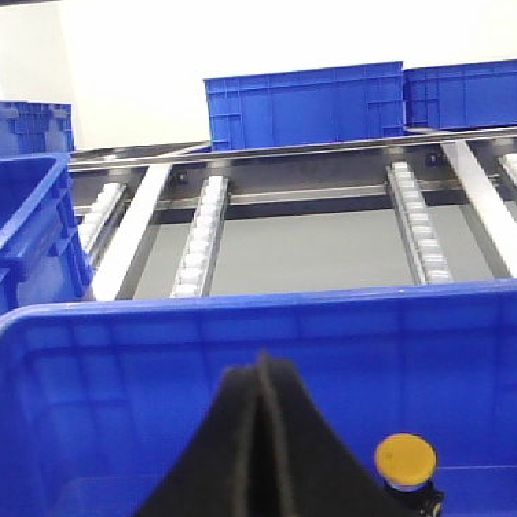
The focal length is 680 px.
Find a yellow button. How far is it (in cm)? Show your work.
Location: (404, 457)
Opposite edges: (374, 459), (436, 459)
Apparent size = 436 − 374 = 62 px
Real size ≈ 3.9 cm
Distance from the camera = focal length × real size ÷ apparent size = 680 × 3.9 ÷ 62 = 42.8 cm
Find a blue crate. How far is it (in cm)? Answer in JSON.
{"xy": [512, 92], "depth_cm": 180.3}
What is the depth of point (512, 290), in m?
0.447
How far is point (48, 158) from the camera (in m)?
0.789
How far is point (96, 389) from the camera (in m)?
0.505
